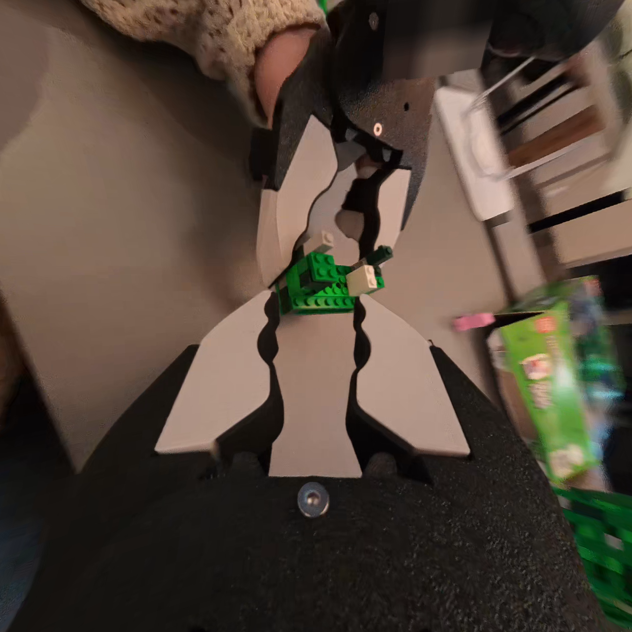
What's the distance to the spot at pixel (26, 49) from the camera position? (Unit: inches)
about 6.2 inches
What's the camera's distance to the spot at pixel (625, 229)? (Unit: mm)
about 2614 millimetres
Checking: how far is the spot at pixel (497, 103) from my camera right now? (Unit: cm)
about 264.1 centimetres
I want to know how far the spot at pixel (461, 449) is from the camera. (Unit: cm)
about 6.2 centimetres
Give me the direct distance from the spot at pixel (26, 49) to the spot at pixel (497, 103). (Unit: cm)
about 372.8 centimetres
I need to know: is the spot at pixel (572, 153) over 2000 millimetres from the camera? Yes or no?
yes
